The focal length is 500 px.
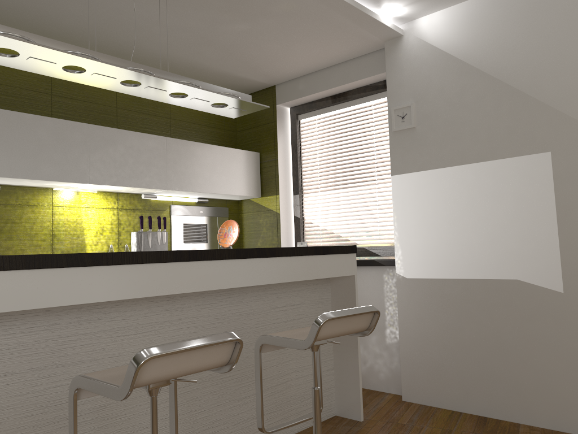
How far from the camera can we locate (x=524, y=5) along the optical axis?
313 cm

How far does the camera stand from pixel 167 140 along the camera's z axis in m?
4.04

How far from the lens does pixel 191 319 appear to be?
8.35 ft

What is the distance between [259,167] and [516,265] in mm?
2512

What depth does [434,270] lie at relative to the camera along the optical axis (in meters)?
3.49

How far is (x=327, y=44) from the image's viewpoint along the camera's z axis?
3809mm

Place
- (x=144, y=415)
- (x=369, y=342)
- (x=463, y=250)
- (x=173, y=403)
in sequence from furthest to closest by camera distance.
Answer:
(x=369, y=342), (x=463, y=250), (x=144, y=415), (x=173, y=403)

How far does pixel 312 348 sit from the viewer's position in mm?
2277

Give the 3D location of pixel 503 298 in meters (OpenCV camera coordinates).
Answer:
(1.36, 0.52, 3.17)

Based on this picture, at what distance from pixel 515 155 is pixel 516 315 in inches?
39.5

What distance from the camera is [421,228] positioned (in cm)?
356

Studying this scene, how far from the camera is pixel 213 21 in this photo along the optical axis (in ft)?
11.0

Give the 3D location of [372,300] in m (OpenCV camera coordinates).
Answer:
(0.66, 0.66, 3.95)

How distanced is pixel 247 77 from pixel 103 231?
1.82 m

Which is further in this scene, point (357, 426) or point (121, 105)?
point (121, 105)

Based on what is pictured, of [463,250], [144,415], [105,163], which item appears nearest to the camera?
[144,415]

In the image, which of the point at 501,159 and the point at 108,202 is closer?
the point at 501,159

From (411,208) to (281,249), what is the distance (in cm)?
128

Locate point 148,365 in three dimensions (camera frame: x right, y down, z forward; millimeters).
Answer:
(-403, 427, 1437)

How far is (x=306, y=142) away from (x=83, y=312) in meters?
11.4

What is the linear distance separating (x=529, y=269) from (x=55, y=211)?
3266 millimetres

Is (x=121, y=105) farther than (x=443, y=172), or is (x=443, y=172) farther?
(x=121, y=105)

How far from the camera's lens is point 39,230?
3575mm
